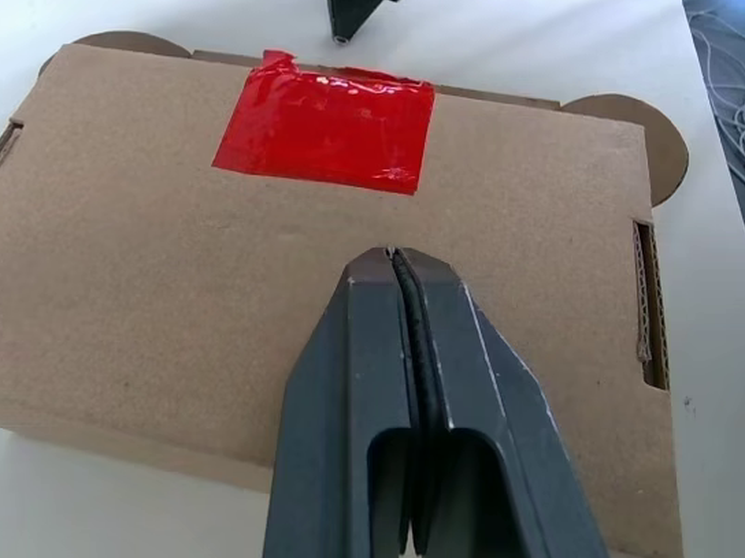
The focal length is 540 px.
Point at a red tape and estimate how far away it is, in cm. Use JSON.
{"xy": [348, 127], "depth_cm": 12.6}
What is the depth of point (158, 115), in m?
0.128
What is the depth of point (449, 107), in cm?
13.1
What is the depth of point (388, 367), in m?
0.062
